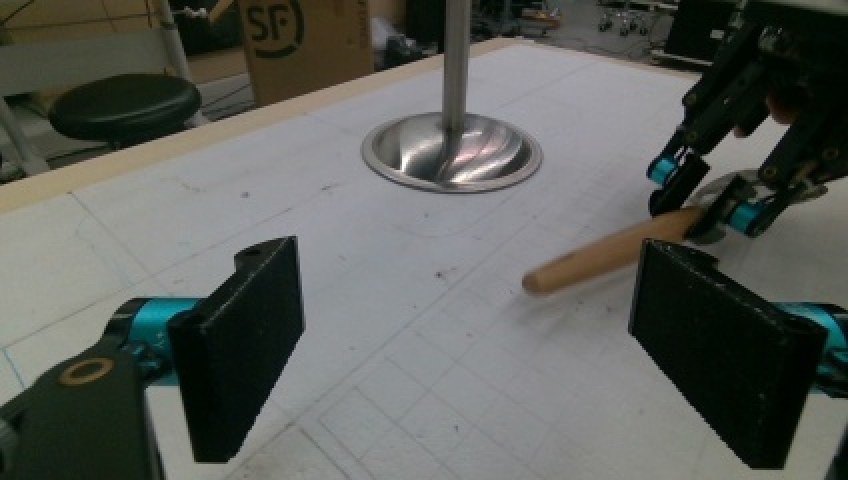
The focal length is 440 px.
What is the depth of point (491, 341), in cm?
20.7
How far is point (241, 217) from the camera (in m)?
0.285
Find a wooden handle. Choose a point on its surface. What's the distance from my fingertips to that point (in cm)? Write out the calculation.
Where the fingertips would meet: pixel (461, 268), depth ≈ 11.4 cm
Wooden handle: pixel (611, 255), depth ≈ 21.9 cm
Forward = object depth − fingertip depth = 21.9 − 11.4 = 10.5 cm
Right of the fingertips ≈ 8.5 cm
Down from the fingertips ≈ 0.0 cm
Straight-line distance = √(forward² + right² + down²) = √(10.5² + 8.5² + 0.0²) = 13.5 cm
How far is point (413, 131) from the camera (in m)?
0.375
